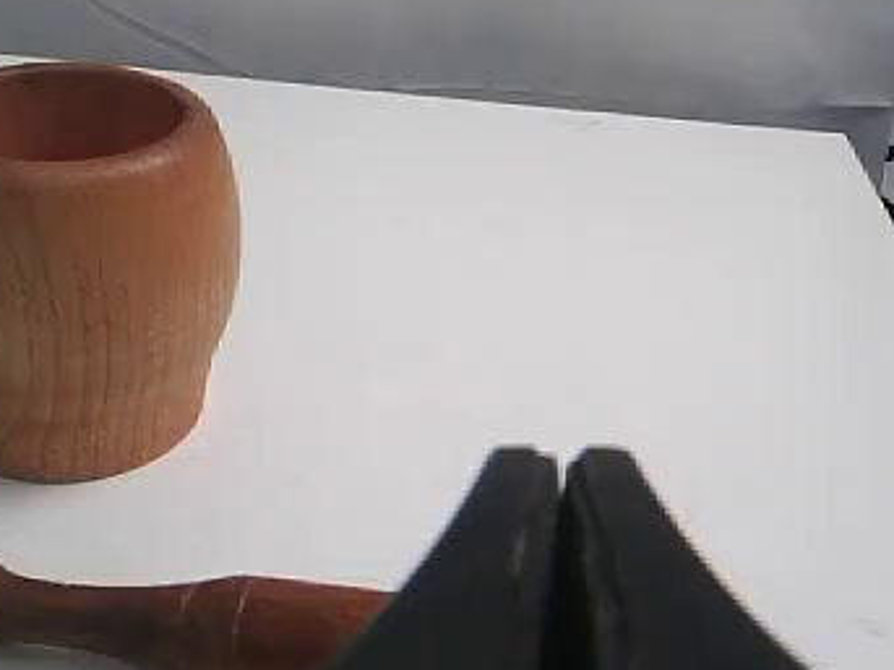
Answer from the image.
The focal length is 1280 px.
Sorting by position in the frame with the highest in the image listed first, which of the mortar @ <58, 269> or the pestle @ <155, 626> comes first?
the mortar
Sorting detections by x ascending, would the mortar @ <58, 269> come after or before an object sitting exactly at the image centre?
before
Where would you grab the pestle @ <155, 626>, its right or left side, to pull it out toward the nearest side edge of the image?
left
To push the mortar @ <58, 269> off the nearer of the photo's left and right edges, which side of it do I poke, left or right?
right
